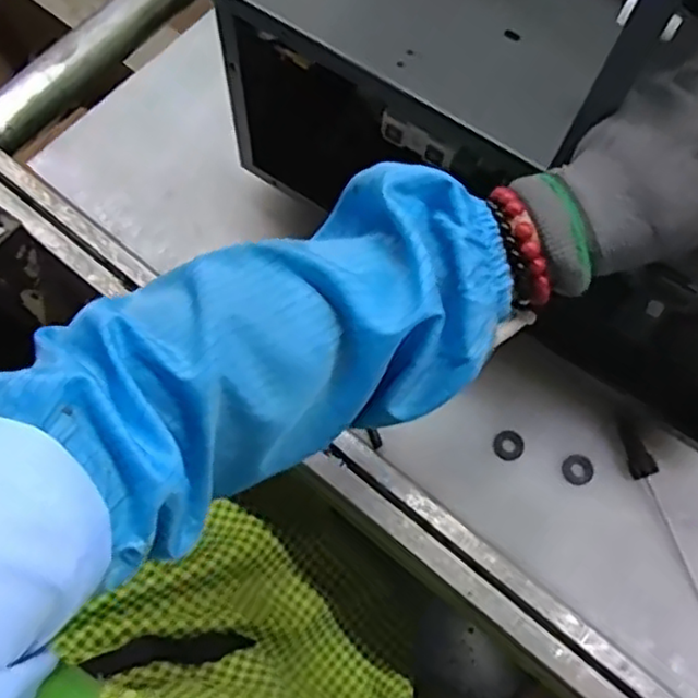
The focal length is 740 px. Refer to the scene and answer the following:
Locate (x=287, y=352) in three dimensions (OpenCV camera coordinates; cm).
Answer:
(-2.6, 0.2, 31.2)

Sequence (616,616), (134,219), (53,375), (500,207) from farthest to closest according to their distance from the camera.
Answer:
(134,219), (616,616), (500,207), (53,375)

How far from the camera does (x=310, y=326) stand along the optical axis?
314 millimetres

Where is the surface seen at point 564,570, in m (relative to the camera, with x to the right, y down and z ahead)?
(0.151, 0.156, 0.529)

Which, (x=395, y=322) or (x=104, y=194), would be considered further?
(x=104, y=194)

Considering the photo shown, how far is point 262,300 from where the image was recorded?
1.013 ft

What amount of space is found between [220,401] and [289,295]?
0.174 feet

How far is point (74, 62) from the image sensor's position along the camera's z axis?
0.676m

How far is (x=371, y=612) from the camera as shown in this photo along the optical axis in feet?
2.364

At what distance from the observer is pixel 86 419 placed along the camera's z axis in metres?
0.284

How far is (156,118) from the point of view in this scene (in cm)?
62.9

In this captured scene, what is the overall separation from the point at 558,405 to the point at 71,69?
526mm

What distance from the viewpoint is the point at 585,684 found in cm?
49.6

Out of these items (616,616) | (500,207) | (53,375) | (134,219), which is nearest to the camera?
(53,375)

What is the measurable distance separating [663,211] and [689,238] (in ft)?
0.060

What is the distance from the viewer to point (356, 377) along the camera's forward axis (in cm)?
32.0

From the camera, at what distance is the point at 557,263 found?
0.317 meters

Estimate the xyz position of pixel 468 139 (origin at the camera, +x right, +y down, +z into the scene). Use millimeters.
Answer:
(86, -152, 534)

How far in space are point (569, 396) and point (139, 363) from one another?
36.3cm

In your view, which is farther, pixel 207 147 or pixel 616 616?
pixel 207 147

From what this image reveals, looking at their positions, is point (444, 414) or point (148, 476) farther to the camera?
point (444, 414)

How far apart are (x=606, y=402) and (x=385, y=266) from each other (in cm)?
30.6

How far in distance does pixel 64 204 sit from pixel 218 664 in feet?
1.263
